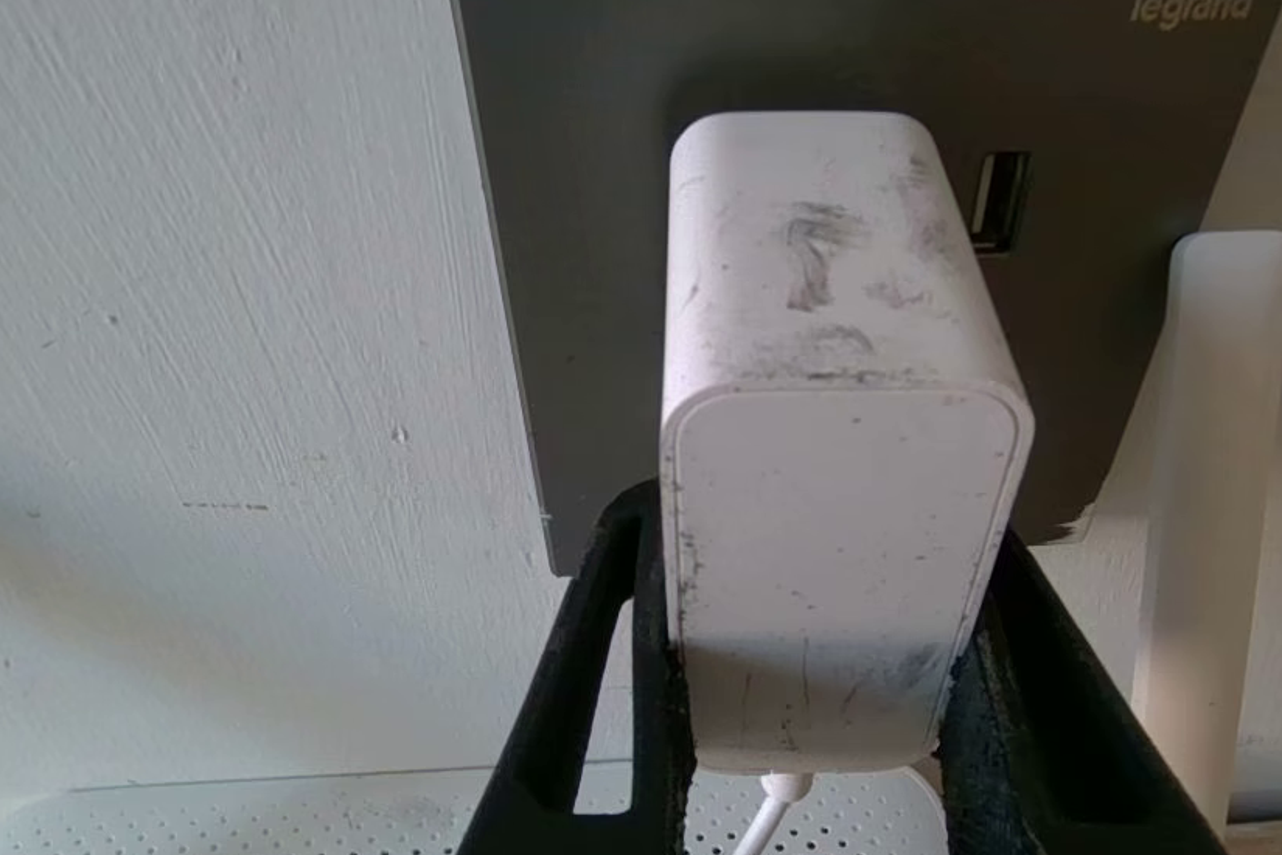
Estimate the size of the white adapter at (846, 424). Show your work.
Real size ≈ 7.4 cm
Opposite edges: (846, 112), (846, 770)
Size in pixels = 770 − 112 = 658 px
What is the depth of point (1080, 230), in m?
0.130
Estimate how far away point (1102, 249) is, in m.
0.132
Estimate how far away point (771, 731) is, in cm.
11.4
